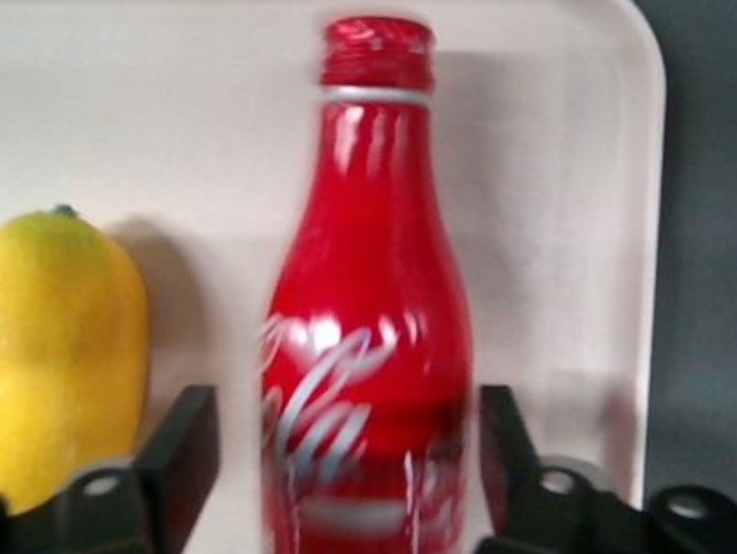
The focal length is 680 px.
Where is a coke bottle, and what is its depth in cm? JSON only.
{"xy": [372, 341], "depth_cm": 14.4}
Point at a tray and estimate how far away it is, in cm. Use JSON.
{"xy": [163, 59], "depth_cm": 21.8}
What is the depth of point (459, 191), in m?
0.200
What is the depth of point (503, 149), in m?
0.198
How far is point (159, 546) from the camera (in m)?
0.111
